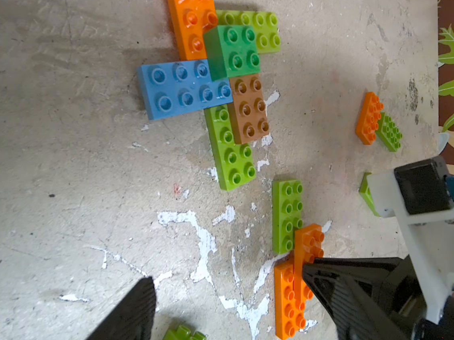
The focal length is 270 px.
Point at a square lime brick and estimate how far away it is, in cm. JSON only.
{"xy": [287, 190], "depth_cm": 25.8}
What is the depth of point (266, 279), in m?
0.254
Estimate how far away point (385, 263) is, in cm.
21.3
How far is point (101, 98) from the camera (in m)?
0.164
